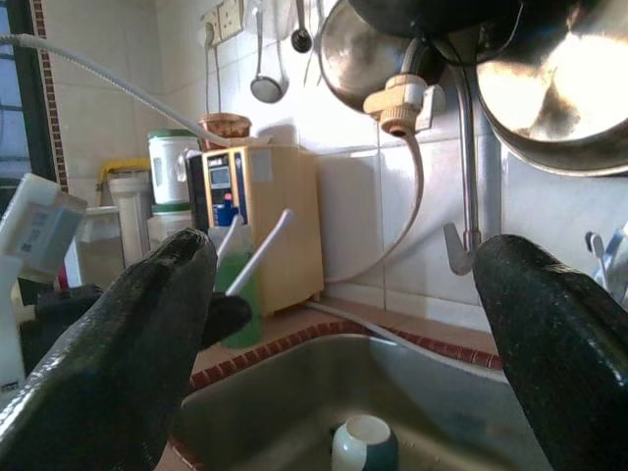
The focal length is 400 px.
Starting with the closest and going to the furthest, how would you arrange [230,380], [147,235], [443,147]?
[230,380], [443,147], [147,235]

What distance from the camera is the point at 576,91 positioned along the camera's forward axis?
0.372 metres

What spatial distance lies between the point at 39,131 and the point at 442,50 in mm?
1018

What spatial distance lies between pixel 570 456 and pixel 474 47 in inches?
19.19

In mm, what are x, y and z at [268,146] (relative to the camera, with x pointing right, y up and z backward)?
(-70, 132, -623)

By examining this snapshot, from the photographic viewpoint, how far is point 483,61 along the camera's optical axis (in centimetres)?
44.9

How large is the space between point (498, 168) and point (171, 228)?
0.635 metres

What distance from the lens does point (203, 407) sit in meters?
0.465

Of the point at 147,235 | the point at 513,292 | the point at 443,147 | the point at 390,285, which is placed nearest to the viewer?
the point at 513,292

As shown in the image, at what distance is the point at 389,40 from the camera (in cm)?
47.8

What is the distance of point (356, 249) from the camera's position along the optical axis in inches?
27.53

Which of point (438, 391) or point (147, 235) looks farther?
point (147, 235)

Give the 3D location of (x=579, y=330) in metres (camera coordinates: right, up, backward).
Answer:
(0.042, -0.016, -0.062)

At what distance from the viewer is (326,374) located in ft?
1.955

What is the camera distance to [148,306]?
65 millimetres

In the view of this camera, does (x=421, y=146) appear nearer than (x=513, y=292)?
No

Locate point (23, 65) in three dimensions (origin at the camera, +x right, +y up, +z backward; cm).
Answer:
(-73.9, 42.0, -100.3)

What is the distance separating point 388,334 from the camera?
56.2cm

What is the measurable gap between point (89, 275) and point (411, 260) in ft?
2.048

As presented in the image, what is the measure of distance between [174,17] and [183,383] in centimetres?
120.8

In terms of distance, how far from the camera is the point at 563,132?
39.0cm

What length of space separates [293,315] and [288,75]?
1.519 feet

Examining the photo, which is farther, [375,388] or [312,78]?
[312,78]
